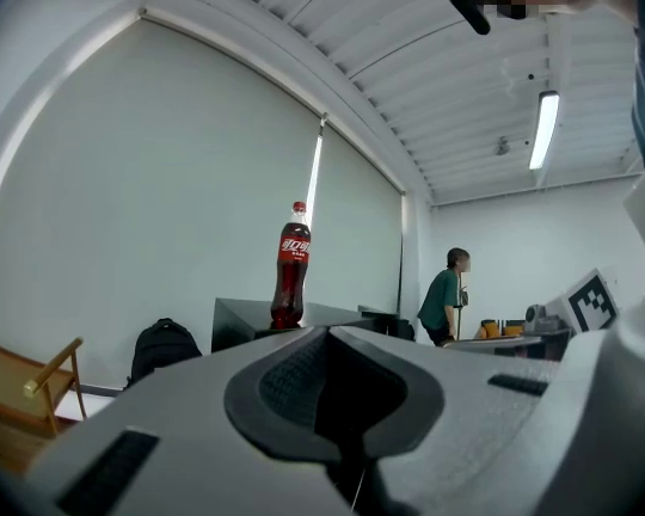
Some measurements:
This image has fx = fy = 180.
the spot at pixel column 403, row 183 or the bottle at column 293, row 266 farther away:
The spot at pixel column 403, row 183.
camera-to-spot at pixel column 379, row 196 distance:
2084 mm.
the spot at pixel column 204, row 247 distance to camera:
800 mm.
range the bottle at column 293, row 266 to the spot at pixel column 204, row 247:
704 mm.
camera depth of the spot at pixel column 238, row 282:
921 mm.
the spot at pixel column 272, row 246 distance from viewpoint:
1074 mm.
distance the spot at pixel column 403, row 183 to the spot at pixel column 272, row 246:
2315 mm.
distance camera to the spot at pixel column 240, row 290:
929 mm.
